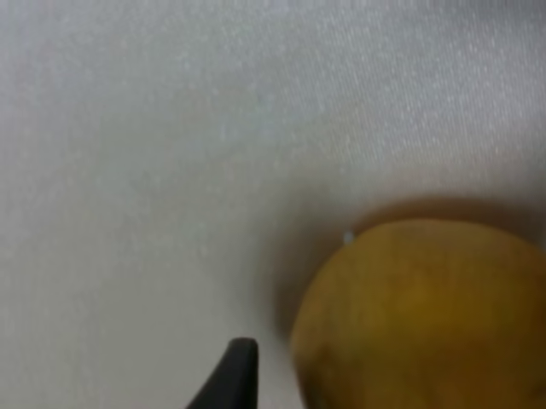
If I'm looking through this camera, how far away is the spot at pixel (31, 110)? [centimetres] The spot at pixel (31, 110) sits about 12.2 centimetres away.
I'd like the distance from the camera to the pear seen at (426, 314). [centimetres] It's 10.2 centimetres away.
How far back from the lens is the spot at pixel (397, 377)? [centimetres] It's 9.9 centimetres away.
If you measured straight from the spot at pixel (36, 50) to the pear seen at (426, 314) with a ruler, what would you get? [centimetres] Around 10.2 centimetres.
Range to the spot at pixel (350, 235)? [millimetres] Looks like 139 millimetres.
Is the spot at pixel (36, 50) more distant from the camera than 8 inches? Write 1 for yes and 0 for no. 0
